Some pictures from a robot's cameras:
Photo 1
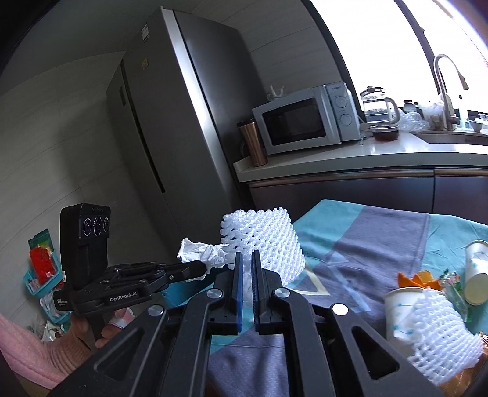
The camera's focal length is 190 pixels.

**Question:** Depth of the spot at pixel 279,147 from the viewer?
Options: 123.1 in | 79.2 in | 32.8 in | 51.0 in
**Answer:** 32.8 in

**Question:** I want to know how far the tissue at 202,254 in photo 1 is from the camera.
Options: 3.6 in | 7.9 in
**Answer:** 7.9 in

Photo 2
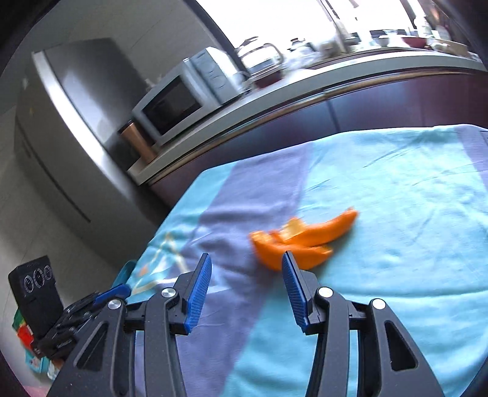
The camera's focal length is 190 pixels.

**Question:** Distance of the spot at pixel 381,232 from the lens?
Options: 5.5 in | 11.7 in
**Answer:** 5.5 in

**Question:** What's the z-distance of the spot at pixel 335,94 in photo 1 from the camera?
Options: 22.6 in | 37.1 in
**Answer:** 22.6 in

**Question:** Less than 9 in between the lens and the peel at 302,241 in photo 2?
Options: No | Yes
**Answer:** Yes

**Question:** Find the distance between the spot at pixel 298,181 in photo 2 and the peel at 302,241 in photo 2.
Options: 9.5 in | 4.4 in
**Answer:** 4.4 in

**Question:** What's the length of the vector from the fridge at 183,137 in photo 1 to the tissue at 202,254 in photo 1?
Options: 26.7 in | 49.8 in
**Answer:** 26.7 in

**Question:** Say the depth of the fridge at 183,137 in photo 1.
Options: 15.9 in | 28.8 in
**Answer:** 28.8 in

